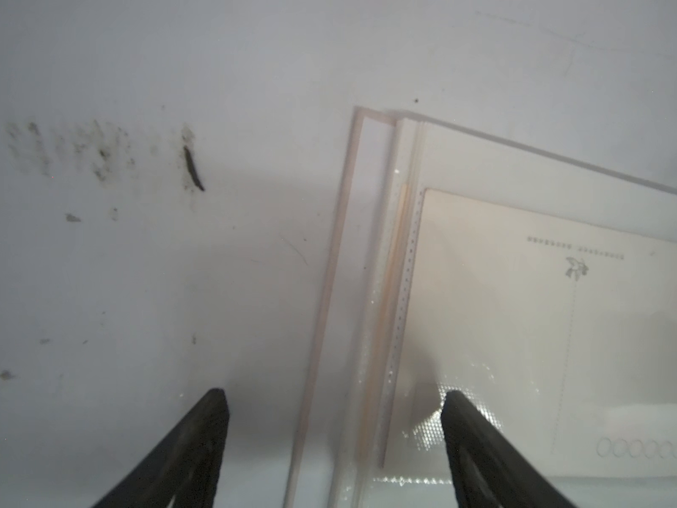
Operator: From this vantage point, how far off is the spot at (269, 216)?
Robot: The spot at (269, 216) appears at a camera distance of 99mm.
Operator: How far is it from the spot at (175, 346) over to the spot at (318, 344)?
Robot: Measured in 3D, the distance from the spot at (175, 346) to the spot at (318, 344) is 48mm.
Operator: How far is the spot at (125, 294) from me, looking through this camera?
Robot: In this image, the depth of the spot at (125, 294) is roughly 93mm.
